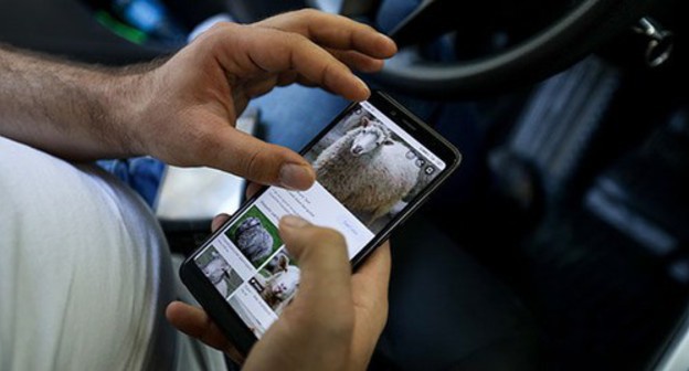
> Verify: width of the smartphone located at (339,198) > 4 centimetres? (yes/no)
yes
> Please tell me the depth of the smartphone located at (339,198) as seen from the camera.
about 50.4 centimetres
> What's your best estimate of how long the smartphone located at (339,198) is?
about 15.2 centimetres
